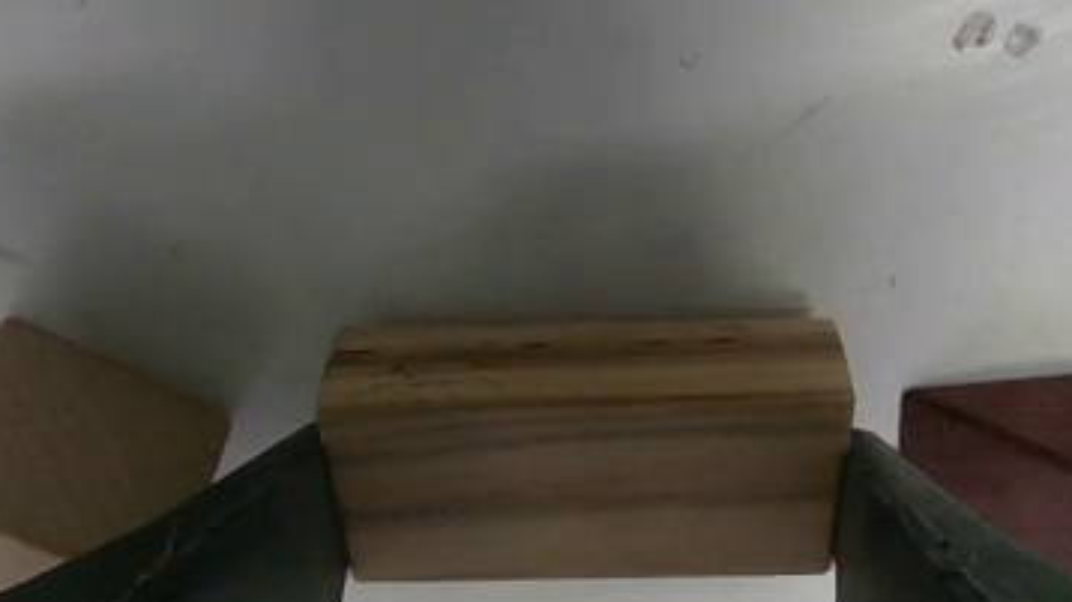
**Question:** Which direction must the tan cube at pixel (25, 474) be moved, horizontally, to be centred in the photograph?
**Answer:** right

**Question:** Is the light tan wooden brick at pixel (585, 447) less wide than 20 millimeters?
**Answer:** no

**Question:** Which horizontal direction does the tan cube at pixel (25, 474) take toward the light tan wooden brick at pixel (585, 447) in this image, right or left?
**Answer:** right

